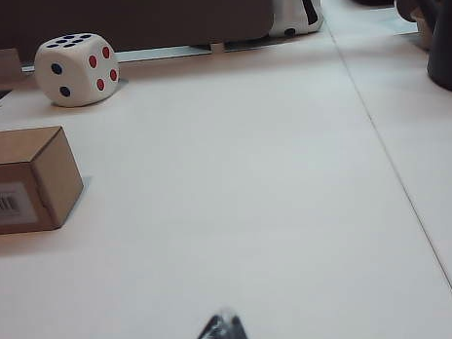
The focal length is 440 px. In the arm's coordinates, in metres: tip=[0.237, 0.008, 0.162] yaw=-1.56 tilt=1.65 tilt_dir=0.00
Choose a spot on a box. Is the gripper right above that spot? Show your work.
Box: at (15, 180)
Where the gripper would land: below the picture
Offset right in the picture ≈ -0.209 m
Offset up in the picture ≈ 0.232 m
Picture right, in the arm's axes = (cos(yaw), sin(yaw)) = (cos(-1.56), sin(-1.56)) = (0.011, -1.000)
Picture up, in the arm's axes = (-sin(yaw), cos(yaw)) = (1.000, 0.011)
Move = offset right * picture right + offset up * picture up = -0.209 * (0.011, -1.000) + 0.232 * (1.000, 0.011) = (0.230, 0.212) m
Target = tip + move = (0.237, 0.008) + (0.230, 0.212) = (0.467, 0.220) m
Length of the move = sqrt(0.230^2 + 0.212^2) = 0.313 m
Lined up (within 0.02 m)? 0.313 >= 0.02, so no
